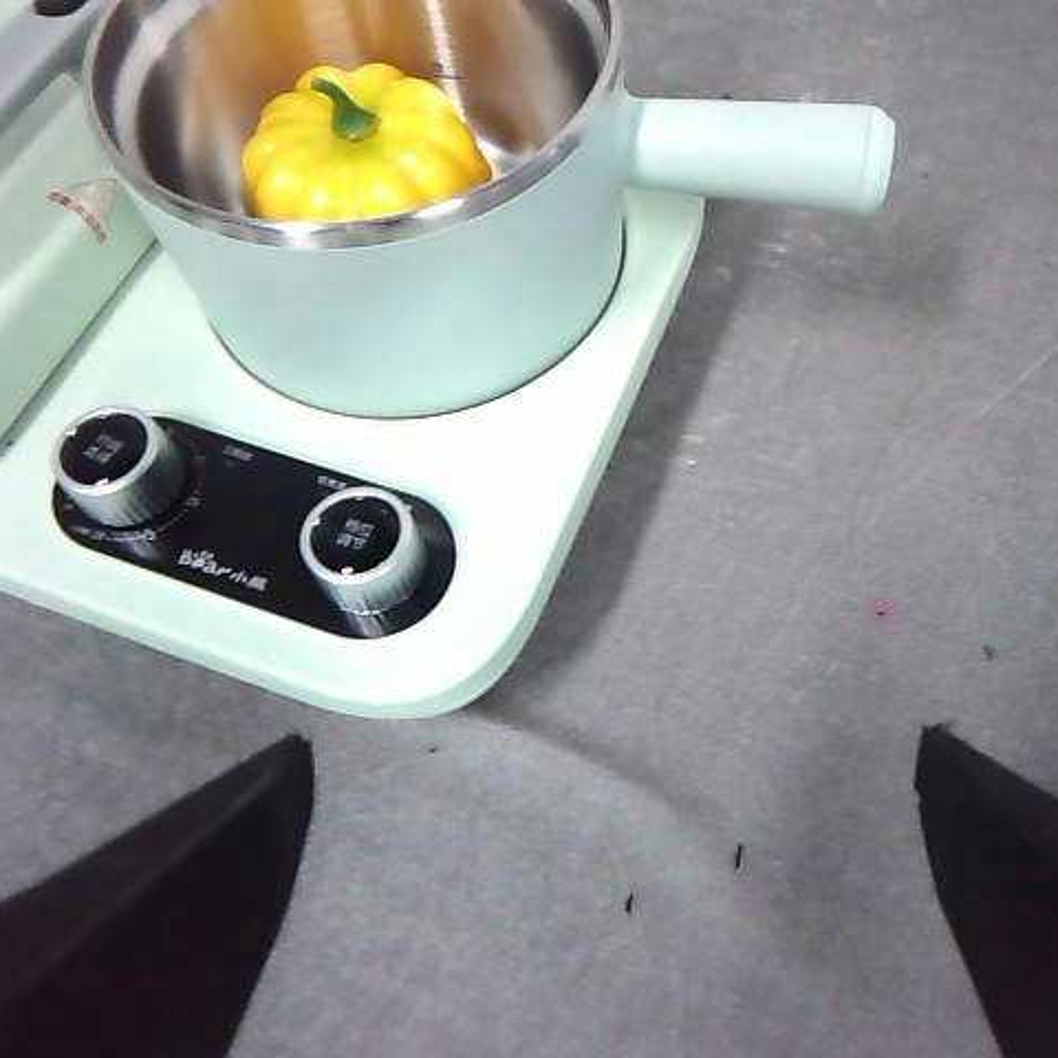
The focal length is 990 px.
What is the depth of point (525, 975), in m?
0.302
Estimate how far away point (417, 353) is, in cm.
30.4
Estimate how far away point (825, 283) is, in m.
0.428
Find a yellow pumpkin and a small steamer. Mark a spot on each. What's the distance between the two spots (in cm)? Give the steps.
Yellow pumpkin: at (366, 144), depth ≈ 32.1 cm
Small steamer: at (419, 263), depth ≈ 27.1 cm
Offset in the image plane ≈ 5.8 cm
Depth offset = 32.1 - 27.1 = 5.0 cm
Straight-line distance = sqrt(offset in the image plane^2 + depth offset^2) = sqrt(5.8^2 + 5.0^2) = 7.7 cm
